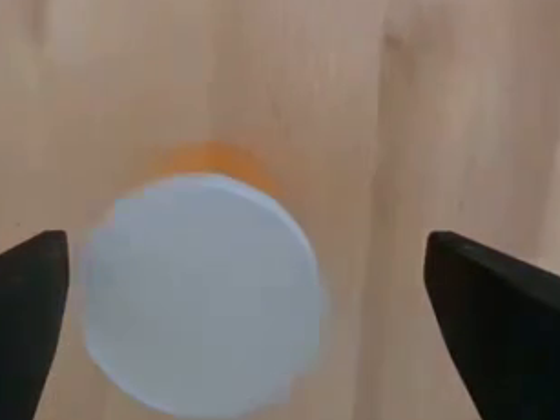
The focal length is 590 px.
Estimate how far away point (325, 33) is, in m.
0.153
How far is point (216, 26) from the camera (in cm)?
15.4
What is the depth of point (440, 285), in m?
0.101
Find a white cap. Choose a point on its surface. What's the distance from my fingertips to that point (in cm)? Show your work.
Where the fingertips would meet: pixel (256, 249), depth ≈ 10.9 cm
White cap: pixel (205, 293), depth ≈ 9.6 cm
Forward = object depth − fingertip depth = 9.6 − 10.9 = -1.3 cm
Right of the fingertips ≈ -1.0 cm
Down from the fingertips ≈ 0.5 cm
Distance = √(forward² + right² + down²) = √((-1.3)² + (-1.0)² + 0.5²) = 1.7 cm
